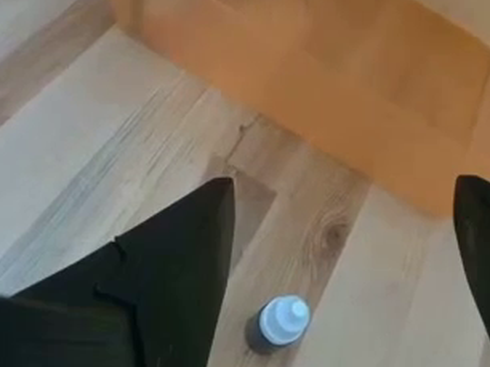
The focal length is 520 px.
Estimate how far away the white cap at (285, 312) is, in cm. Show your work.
True size ~ 1.8 cm
Endpoints: (285, 295), (285, 343)
Apparent size = 343 - 295 = 48 px
Depth = focal length * true size / apparent size = 520 * 1.8 / 48 = 19.5 cm
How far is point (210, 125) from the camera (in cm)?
28.3
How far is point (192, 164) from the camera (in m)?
0.267
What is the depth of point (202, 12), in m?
0.252
